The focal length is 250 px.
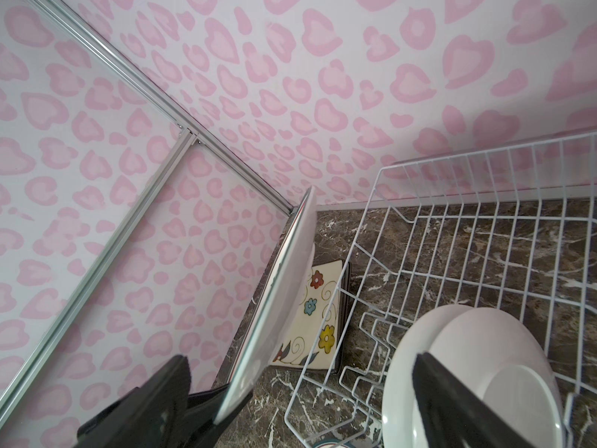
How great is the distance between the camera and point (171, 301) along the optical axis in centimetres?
71.1

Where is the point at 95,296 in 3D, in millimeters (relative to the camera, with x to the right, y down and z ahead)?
(-494, 165, 608)

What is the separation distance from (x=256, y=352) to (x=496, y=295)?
393mm

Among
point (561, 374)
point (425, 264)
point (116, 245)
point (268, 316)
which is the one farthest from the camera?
point (116, 245)

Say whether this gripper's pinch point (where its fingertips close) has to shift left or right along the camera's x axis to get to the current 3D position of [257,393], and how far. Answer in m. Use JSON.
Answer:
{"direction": "left", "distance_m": 0.096}

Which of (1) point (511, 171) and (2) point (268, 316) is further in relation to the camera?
(1) point (511, 171)

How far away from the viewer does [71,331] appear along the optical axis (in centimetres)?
58.2

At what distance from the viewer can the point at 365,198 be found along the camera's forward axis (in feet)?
2.212

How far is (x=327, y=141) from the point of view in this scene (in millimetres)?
551

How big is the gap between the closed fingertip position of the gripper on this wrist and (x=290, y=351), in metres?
0.484

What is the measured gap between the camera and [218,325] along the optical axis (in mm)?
797

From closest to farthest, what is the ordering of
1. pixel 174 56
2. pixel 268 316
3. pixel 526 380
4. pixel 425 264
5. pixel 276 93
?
pixel 268 316, pixel 526 380, pixel 425 264, pixel 276 93, pixel 174 56

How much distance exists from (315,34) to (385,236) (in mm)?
384

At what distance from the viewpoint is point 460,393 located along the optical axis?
0.071m

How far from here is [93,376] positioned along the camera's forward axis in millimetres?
608

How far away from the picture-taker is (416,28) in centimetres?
31.3

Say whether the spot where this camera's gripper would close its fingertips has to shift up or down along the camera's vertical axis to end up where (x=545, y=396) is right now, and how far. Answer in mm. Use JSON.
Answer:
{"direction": "down", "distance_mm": 105}

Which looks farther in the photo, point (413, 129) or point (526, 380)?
point (413, 129)

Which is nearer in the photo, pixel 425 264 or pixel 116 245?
pixel 425 264

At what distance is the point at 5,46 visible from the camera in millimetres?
510

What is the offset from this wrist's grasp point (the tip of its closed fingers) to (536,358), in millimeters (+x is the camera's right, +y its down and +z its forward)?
(239, 75, 156)

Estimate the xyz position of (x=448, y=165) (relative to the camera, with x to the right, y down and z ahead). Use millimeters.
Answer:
(274, -100, 457)

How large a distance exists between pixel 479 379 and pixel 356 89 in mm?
397

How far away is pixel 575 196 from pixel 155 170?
0.860 meters

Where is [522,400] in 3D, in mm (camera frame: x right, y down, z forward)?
(209, 153, 231)

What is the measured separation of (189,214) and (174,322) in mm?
293

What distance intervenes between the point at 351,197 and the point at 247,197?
35.5 cm
